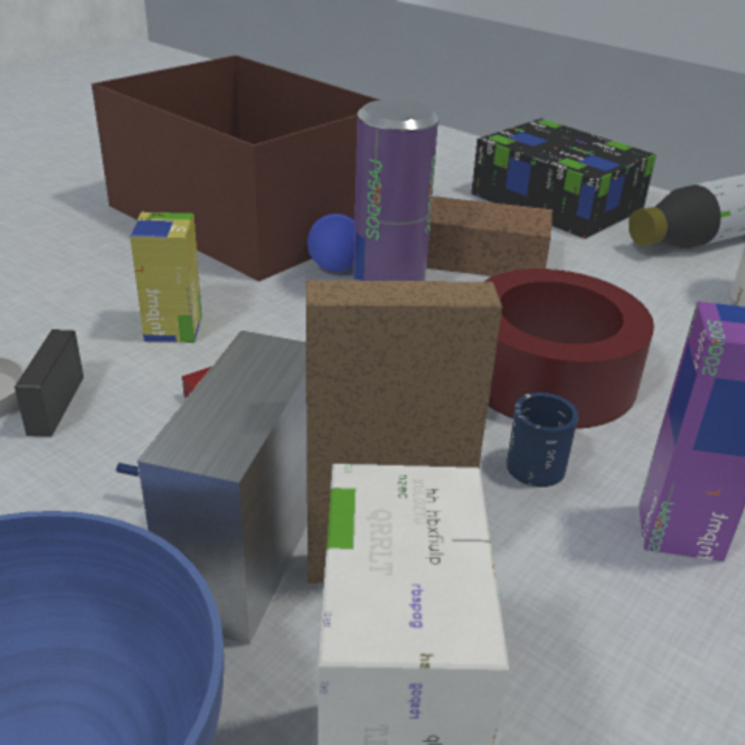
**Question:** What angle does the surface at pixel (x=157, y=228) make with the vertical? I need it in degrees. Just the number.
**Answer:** 88

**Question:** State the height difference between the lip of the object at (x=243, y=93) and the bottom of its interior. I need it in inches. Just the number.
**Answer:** 4.0

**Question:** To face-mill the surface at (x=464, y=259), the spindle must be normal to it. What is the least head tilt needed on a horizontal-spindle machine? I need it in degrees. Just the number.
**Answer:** 0

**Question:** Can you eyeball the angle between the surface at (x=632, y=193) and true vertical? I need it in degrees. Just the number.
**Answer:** 0

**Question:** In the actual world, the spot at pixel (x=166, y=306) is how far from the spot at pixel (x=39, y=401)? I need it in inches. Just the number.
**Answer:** 4.4

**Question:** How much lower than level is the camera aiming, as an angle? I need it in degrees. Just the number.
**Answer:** 34

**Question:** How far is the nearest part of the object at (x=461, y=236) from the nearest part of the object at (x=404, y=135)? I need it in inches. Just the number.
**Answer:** 0.8

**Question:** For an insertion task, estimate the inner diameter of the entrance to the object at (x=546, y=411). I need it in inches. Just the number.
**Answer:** 1.1

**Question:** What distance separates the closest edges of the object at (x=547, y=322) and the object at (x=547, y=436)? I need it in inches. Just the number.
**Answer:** 0.8

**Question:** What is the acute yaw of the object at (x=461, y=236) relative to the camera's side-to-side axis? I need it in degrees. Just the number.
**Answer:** 11

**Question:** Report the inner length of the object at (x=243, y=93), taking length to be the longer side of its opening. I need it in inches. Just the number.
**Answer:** 7.3

